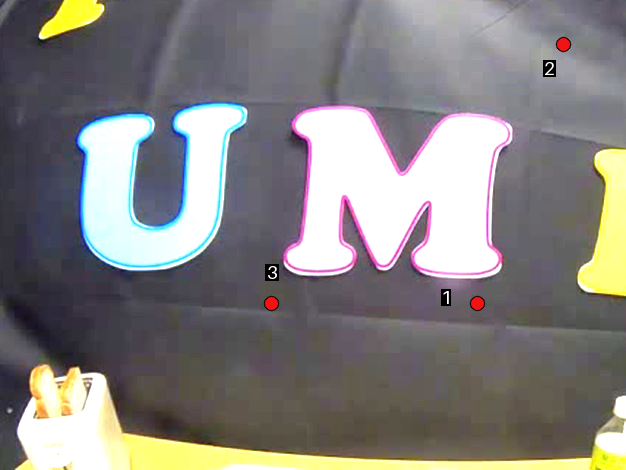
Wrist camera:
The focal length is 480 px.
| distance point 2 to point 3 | 71.1 cm |
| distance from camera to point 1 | 72.8 cm |
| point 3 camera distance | 77.0 cm |
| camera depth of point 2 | 71.5 cm |
